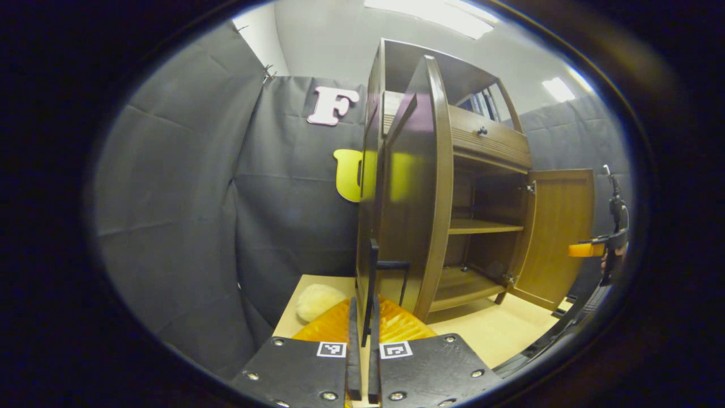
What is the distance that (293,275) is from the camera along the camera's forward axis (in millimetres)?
574

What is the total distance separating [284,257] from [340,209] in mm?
276

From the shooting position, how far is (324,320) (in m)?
0.097

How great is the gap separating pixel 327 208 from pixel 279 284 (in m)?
0.377

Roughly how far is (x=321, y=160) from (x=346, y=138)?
11.9cm

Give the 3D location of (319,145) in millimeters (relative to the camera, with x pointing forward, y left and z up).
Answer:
(556, 140, 230)

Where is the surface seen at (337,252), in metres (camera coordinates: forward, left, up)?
(0.589, 0.082, -0.173)

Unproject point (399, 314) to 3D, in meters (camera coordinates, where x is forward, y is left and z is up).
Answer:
(0.098, -0.025, -0.081)

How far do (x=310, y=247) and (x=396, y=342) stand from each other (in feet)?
1.808

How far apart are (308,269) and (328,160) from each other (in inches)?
16.87

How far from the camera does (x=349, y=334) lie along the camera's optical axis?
8.2 centimetres

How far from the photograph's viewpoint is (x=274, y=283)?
56.5cm

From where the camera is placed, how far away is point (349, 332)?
8.4cm

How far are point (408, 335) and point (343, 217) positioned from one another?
1.703ft

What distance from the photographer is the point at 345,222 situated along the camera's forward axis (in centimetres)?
58.7

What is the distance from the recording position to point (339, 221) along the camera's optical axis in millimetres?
584

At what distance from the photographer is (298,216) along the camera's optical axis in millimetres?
566

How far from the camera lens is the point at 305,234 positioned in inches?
22.59
